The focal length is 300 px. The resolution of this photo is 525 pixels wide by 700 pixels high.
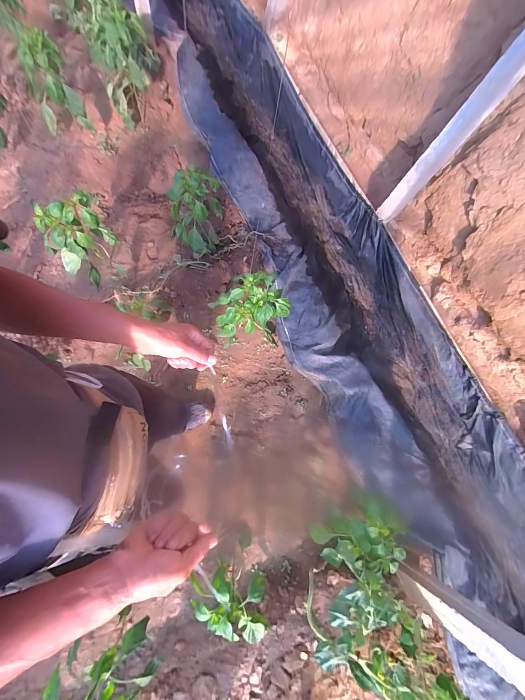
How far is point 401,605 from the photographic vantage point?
3.307 ft

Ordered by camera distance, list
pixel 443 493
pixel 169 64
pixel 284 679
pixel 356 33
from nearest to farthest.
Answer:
pixel 284 679
pixel 443 493
pixel 356 33
pixel 169 64

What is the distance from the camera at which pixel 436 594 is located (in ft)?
3.270

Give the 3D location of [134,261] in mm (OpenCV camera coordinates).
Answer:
(-713, -492, 1695)

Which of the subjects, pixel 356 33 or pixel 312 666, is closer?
pixel 312 666

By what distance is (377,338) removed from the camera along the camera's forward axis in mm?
1734

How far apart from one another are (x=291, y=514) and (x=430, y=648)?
74.8cm

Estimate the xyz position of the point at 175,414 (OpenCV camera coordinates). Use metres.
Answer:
(-0.288, 0.215, 1.005)

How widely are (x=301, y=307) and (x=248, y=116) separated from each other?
4.991 ft

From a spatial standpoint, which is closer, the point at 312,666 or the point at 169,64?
the point at 312,666

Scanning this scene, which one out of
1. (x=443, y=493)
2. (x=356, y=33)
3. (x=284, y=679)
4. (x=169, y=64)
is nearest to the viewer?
(x=284, y=679)

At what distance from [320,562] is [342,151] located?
233.6cm

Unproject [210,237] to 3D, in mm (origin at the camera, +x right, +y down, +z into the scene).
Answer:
(-290, -631, 1696)

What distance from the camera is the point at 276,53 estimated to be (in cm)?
200.7

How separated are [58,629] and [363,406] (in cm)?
131.4

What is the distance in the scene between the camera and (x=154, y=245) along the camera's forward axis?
170.8 cm

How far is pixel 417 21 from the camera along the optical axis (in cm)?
123.7

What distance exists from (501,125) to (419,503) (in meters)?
1.598

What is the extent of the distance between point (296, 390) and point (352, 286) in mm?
731

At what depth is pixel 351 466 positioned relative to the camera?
4.789 feet

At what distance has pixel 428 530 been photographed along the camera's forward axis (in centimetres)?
126.4

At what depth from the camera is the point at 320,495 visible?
145.5cm
